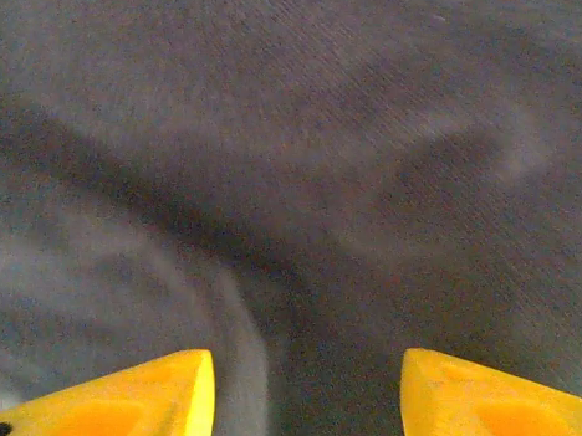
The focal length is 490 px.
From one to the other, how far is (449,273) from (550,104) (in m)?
0.038

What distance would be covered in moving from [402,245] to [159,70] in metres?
0.062

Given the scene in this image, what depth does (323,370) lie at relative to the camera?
10.8cm

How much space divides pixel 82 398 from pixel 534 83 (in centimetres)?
9.5

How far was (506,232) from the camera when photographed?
94 mm

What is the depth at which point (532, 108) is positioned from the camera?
91 millimetres

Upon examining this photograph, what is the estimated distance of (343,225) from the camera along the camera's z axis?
3.88 inches

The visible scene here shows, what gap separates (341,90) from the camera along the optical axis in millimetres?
93

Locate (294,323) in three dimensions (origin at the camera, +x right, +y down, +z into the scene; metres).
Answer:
(0.001, 0.023, 0.107)

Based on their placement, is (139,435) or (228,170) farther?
(228,170)

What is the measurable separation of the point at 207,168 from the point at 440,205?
4.8 centimetres

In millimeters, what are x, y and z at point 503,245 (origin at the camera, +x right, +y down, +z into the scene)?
(42, 5, 95)

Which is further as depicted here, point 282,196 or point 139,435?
point 282,196

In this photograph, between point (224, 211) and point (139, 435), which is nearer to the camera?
point (139, 435)

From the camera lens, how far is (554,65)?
0.296 ft

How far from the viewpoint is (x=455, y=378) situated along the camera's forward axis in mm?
79

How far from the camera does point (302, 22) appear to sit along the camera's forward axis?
0.303 ft

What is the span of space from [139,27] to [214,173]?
0.034 m

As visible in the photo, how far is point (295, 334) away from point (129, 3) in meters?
0.078

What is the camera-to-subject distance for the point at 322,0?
91 mm

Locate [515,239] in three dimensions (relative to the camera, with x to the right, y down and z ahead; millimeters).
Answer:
(44, 4, 94)
